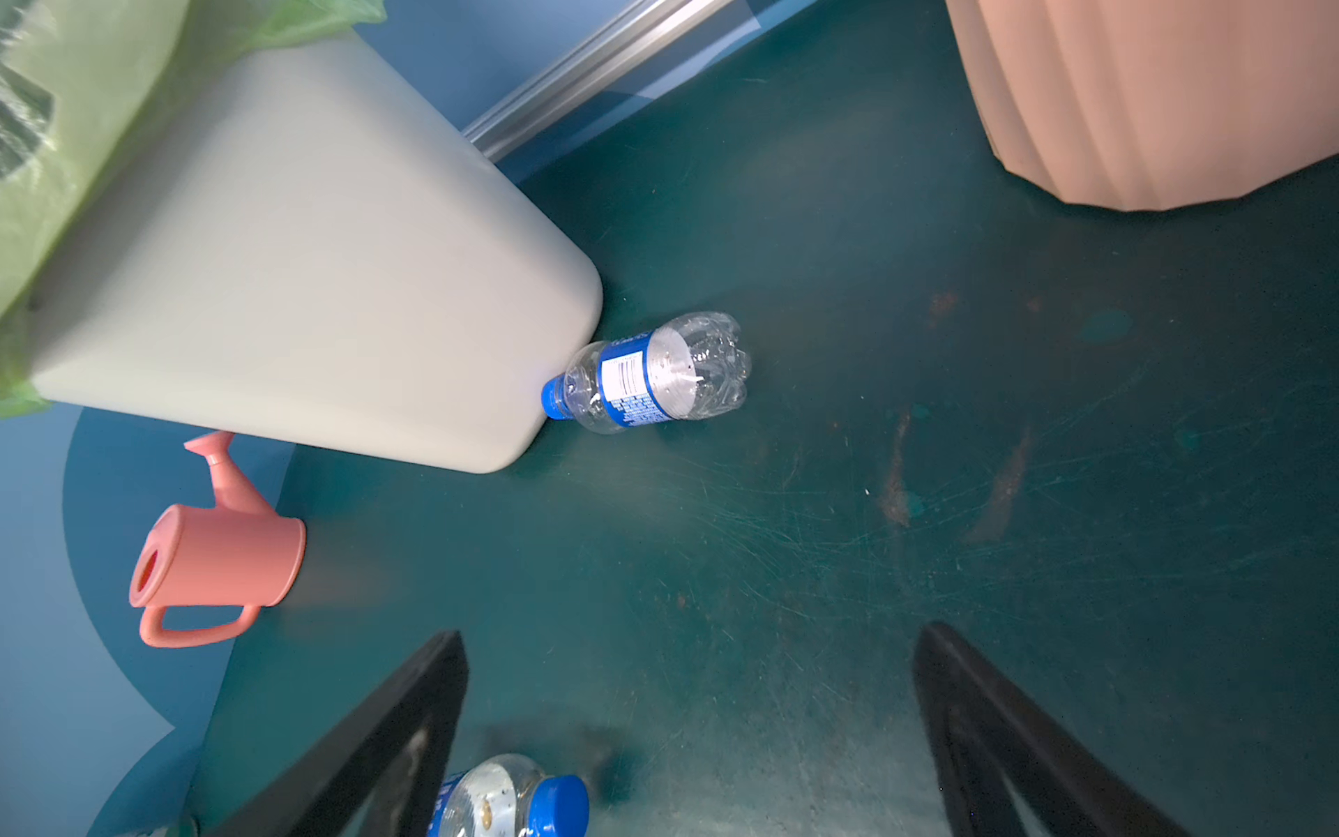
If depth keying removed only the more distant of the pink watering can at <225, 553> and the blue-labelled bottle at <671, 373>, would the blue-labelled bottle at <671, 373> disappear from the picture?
no

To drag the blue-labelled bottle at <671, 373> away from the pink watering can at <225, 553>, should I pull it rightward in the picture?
yes

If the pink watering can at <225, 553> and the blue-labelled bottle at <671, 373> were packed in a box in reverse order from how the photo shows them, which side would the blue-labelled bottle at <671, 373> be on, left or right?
left

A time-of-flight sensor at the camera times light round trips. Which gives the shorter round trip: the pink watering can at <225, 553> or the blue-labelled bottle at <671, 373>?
the blue-labelled bottle

